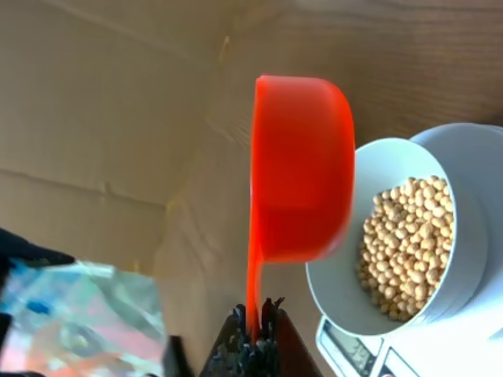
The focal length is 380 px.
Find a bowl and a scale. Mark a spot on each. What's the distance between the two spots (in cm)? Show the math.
Bowl: pixel (393, 160), depth ≈ 24.2 cm
Scale: pixel (444, 370), depth ≈ 22.7 cm
Offset in the image plane ≈ 13.2 cm
Depth offset = 24.2 - 22.7 = 1.5 cm
Distance = √(offset in the image plane² + depth offset²) = √(13.2² + 1.5²) = 13.3 cm
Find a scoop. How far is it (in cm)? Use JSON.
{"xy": [303, 146], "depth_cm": 9.8}
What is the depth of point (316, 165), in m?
0.098
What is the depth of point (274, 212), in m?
0.097
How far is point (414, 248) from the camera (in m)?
0.233
